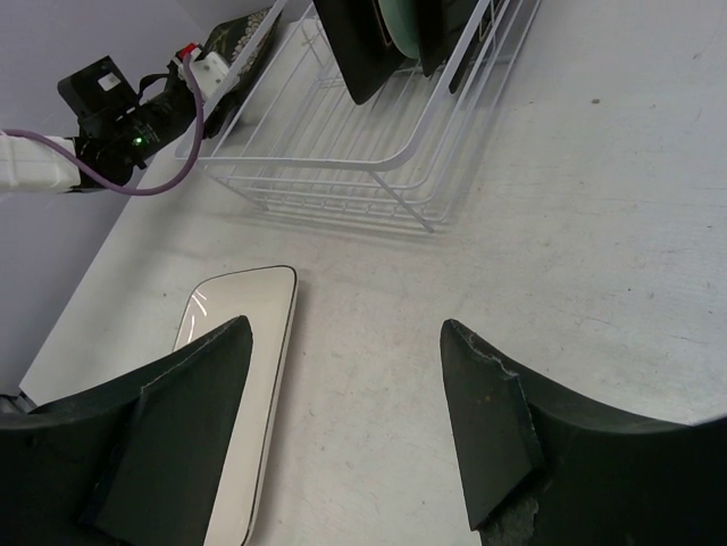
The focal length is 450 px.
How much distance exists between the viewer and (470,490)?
0.112 metres

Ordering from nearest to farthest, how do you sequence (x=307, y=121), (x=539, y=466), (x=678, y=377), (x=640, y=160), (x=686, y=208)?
(x=539, y=466), (x=678, y=377), (x=686, y=208), (x=640, y=160), (x=307, y=121)

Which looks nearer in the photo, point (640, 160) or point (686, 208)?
point (686, 208)

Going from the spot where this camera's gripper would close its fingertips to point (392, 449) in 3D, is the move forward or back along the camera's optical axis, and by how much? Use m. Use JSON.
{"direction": "forward", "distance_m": 0.185}

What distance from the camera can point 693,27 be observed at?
356 millimetres

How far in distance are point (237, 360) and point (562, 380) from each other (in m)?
0.237

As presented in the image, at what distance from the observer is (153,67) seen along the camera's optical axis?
803 millimetres

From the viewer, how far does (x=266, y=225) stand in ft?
1.749

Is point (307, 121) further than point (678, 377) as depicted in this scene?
Yes

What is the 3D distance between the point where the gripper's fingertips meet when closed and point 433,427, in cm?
20.7

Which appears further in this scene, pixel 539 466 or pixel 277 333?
pixel 277 333

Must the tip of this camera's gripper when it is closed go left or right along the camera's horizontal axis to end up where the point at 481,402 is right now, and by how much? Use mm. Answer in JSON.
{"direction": "right", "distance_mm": 34}

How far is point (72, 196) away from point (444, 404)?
2.363 feet

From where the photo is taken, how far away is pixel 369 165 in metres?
0.308

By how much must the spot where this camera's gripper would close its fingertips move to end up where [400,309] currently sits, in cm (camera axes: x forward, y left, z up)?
(23.6, -3.8, -1.0)

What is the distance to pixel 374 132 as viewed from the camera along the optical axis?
19.84 inches

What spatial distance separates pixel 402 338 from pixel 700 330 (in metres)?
0.202

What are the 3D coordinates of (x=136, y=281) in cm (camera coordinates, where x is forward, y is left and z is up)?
(63.6, 32.6, -0.3)

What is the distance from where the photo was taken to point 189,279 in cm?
57.0

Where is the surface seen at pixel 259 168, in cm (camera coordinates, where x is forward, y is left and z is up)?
(59.5, 14.0, 14.8)

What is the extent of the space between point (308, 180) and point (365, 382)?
0.265m

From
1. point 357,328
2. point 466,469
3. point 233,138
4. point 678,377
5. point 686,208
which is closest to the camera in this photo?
point 466,469

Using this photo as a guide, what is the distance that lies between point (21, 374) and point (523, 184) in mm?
811

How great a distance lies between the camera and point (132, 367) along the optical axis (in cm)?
55.1

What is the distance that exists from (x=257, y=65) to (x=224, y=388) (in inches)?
27.62

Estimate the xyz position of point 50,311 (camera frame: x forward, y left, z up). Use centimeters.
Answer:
(73.7, 52.5, -5.3)

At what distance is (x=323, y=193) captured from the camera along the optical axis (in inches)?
19.84
